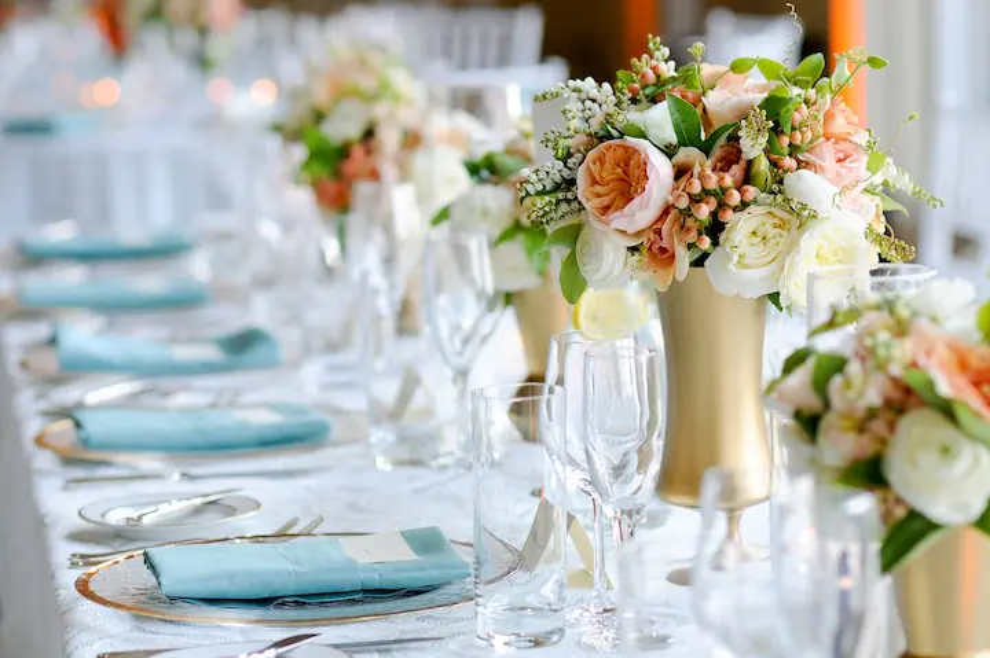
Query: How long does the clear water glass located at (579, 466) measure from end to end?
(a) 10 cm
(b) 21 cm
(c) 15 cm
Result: b
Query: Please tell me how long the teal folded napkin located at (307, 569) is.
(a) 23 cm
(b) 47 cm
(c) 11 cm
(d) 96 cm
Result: a
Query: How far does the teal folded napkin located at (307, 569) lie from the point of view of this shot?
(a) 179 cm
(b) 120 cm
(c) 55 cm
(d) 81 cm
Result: a
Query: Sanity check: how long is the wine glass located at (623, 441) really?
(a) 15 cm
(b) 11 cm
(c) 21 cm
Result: c
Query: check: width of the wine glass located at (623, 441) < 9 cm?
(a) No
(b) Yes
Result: b
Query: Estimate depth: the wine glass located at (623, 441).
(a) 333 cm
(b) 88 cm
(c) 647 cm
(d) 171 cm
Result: d
